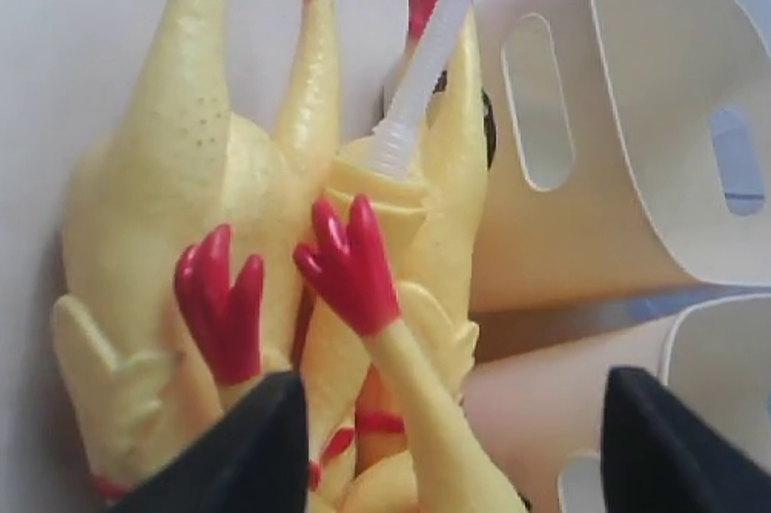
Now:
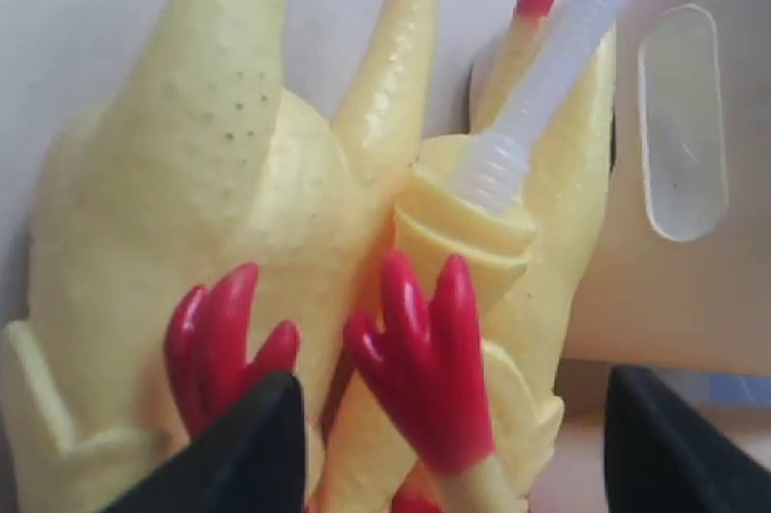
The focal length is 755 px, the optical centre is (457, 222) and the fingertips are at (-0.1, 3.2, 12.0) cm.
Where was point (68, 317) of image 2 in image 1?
[104, 279]
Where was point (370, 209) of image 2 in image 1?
[306, 191]
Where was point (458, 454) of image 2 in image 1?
[375, 320]
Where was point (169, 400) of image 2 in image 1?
[181, 324]
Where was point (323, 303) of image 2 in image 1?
[281, 262]
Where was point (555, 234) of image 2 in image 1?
[450, 196]
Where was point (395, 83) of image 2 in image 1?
[313, 100]
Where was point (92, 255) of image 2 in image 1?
[117, 234]
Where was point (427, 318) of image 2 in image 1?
[346, 236]
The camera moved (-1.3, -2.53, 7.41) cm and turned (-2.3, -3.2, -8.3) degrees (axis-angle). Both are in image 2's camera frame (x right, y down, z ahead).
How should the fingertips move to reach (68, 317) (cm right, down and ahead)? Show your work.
Match in image 1: (104, 279)
Lens distortion: small
Corrected for the turn = (104, 279) rotated by (2.3, 3.2, 8.3) degrees = (152, 200)
Parallax in y = 200 - 317 = -117 px
Pixels from centre = 200 - 222 = -22 px
Depth = (focal length * move down - pixels from centre * move ahead) / parallax = (755 * (-2.53) - (-22) * 7.41) / (-117) = (-1910.15 - (-163.02)) / (-117) = -1747.13 / (-117) = 14.9 cm
Right of the camera = (x - centre x) * depth / focal length = (68 - 457) * 14.9 / 755 = -7.7 cm
Down from the camera = (y - centre y) * depth / focal length = (317 - 222) * 14.9 / 755 = 1.9 cm
Offset = (right, down, depth) - fingertips = (-7.7, 1.9, 14.9) - (-0.1, 3.2, 12.0) = (-7.6, -1.3, 2.9) cm
Between the fingers? no
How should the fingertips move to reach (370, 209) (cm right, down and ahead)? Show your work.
Match in image 1: (306, 191)
Lens distortion: small
Corrected for the turn = (306, 191) rotated by (2.3, 3.2, 8.3) degrees = (357, 143)
Parallax in y = 143 - 209 = -66 px
Pixels from centre = 143 - 222 = -79 px
Depth = (focal length * move down - pixels from centre * move ahead) / parallax = (755 * (-2.53) - (-79) * 7.41) / (-66) = (-1910.15 - (-585.39)) / (-66) = -1324.76 / (-66) = 20.1 cm
Right of the camera = (x - centre x) * depth / focal length = (370 - 457) * 20.1 / 755 = -2.3 cm
Down from the camera = (y - centre y) * depth / focal length = (209 - 222) * 20.1 / 755 = -0.3 cm
Offset = (right, down, depth) - fingertips = (-2.3, -0.3, 20.1) - (-0.1, 3.2, 12.0) = (-2.2, -3.5, 8.1) cm
Between the fingers? no
